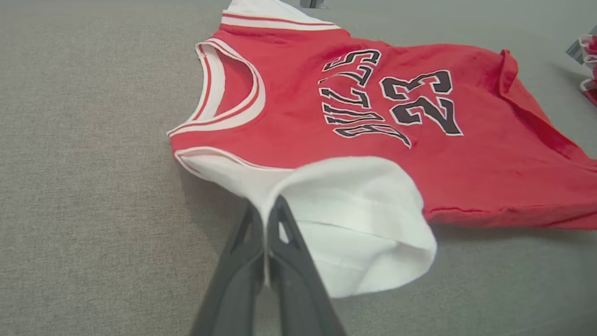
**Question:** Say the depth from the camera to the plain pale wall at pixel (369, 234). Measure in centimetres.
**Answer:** no plain pale wall visible

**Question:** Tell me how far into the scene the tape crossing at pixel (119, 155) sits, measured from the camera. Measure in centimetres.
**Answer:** no tape crossing in view

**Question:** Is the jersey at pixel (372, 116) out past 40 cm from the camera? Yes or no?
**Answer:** no

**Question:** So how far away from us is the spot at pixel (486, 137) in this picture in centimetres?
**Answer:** roughly 33.8 cm

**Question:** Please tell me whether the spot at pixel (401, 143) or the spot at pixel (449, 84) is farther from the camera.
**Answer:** the spot at pixel (449, 84)

